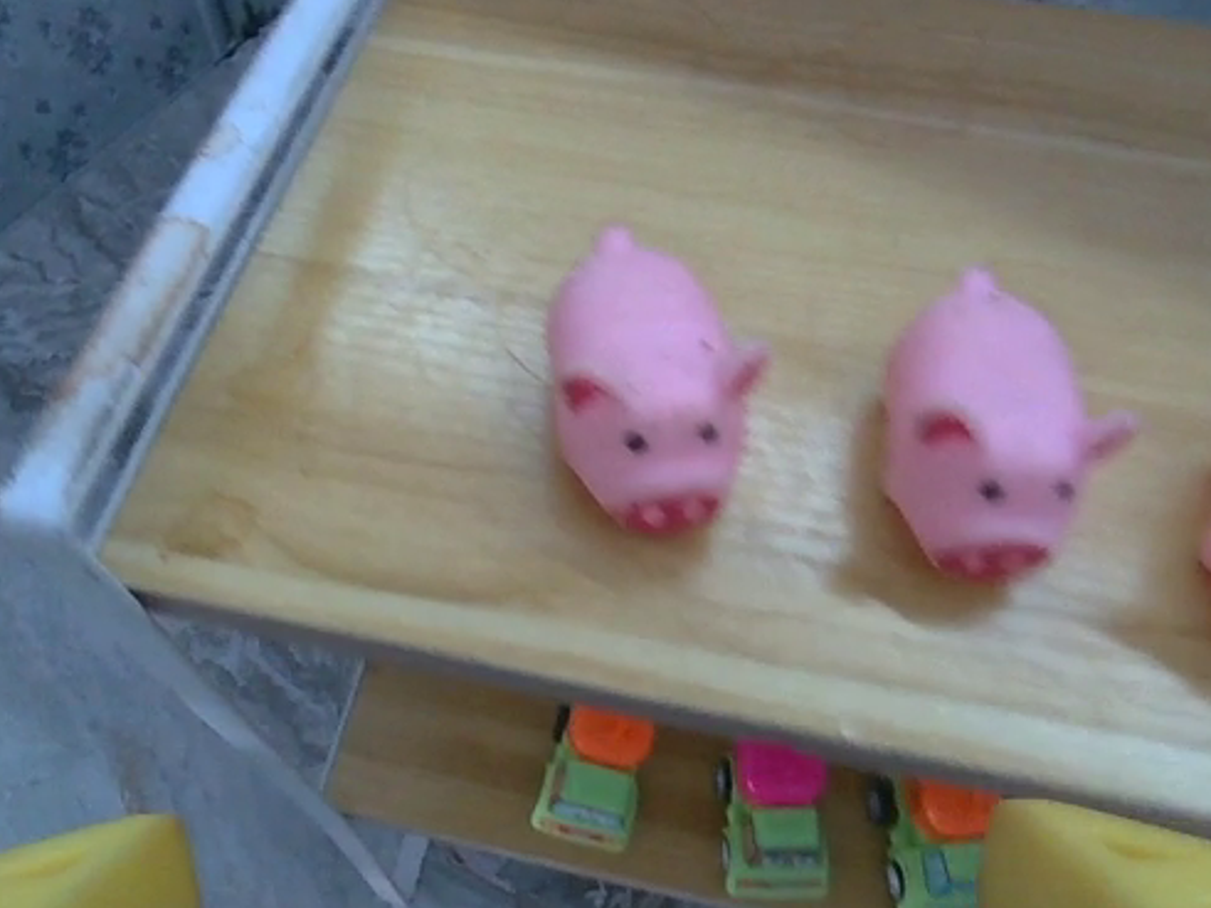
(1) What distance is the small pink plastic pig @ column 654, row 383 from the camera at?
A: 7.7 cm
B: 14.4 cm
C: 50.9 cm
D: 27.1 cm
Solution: B
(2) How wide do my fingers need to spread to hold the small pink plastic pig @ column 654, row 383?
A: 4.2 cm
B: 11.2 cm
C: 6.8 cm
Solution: A
